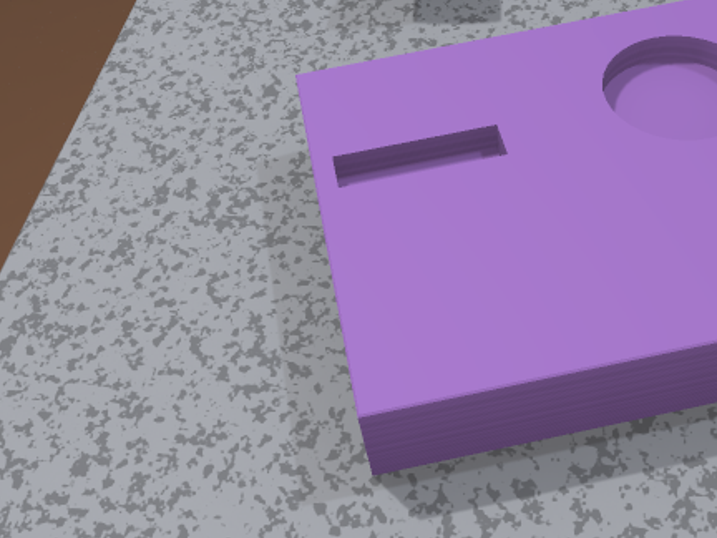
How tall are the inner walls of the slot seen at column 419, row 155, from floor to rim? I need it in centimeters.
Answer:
1
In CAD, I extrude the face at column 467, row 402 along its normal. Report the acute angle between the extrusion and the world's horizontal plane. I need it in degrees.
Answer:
1
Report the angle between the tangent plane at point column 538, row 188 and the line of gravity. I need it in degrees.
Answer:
90
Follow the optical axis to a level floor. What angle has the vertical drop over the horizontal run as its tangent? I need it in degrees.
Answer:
52
